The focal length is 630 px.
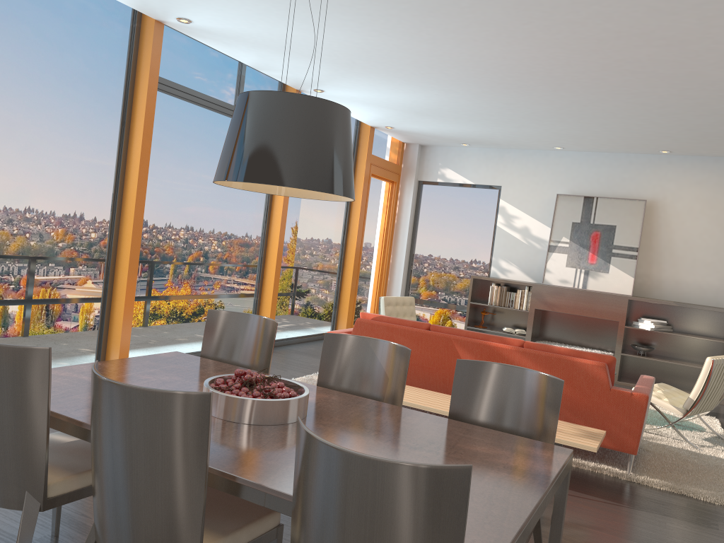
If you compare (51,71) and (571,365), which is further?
(51,71)

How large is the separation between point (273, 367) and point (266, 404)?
446 centimetres

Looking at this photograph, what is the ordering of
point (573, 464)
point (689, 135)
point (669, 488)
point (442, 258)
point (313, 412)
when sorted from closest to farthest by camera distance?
point (313, 412) < point (669, 488) < point (573, 464) < point (689, 135) < point (442, 258)

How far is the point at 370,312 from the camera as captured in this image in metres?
10.1

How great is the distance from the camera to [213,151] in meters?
6.56

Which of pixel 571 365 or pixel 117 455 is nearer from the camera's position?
pixel 117 455

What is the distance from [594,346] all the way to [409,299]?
262 cm

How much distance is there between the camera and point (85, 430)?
7.13 feet

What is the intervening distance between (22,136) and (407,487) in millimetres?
4498

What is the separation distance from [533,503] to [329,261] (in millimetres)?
7173

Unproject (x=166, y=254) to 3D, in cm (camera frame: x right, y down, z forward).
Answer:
(-192, -12, 616)

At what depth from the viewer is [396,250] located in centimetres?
1033

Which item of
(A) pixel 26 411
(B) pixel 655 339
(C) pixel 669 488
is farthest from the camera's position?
(B) pixel 655 339

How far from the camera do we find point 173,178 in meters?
6.11

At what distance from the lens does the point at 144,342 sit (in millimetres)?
6045

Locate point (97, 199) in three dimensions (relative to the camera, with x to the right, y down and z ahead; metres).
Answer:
(-2.26, -0.57, 5.37)

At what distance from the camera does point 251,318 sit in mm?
3516

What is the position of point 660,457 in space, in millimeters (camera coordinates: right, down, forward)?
(2361, 1516, 4956)

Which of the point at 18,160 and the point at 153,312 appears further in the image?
the point at 153,312

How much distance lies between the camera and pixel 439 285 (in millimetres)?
10190

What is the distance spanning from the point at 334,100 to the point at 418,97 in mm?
1202

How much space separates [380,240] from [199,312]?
13.4 feet

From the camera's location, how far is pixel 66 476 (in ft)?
7.39
